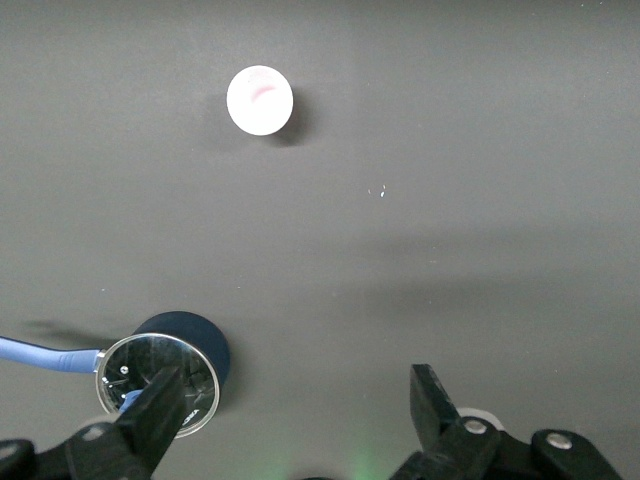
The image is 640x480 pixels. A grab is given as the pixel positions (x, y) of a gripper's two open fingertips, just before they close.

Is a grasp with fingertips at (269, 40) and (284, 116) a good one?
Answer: No

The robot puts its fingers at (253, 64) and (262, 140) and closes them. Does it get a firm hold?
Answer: Yes

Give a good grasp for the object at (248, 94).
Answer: [[247, 135], [282, 69]]

